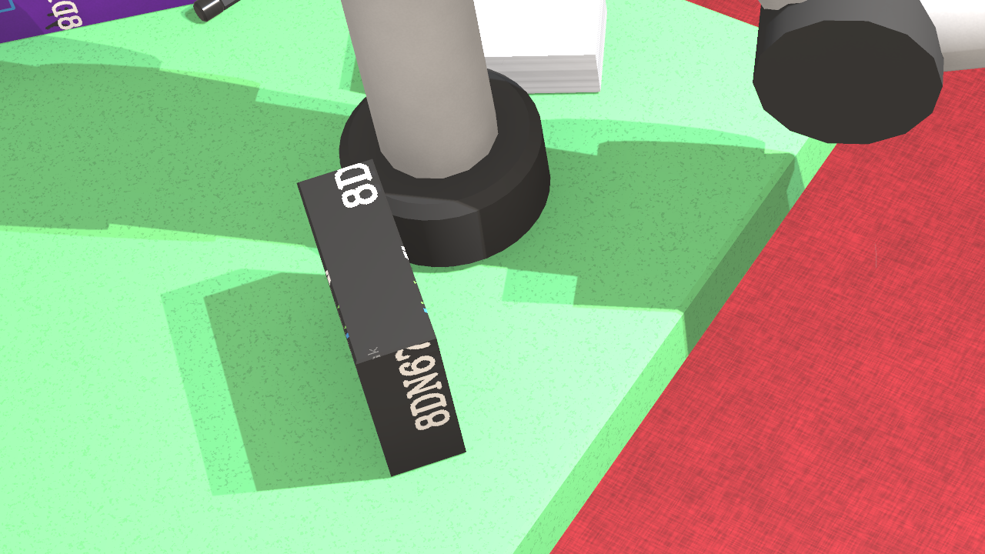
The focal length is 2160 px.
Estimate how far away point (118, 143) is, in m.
0.835
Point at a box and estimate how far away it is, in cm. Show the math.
Pixel: (382, 317)
Edge pixels: (337, 170), (431, 462)
Size in pixels = sqrt((431 - 337)**2 + (462 - 170)**2) = 307 px
True size ~ 10.3 cm
Depth = focal length * true size / size in pixels = 2160 * 10.3 / 307 = 72.5 cm
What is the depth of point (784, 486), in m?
1.502
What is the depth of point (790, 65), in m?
0.644
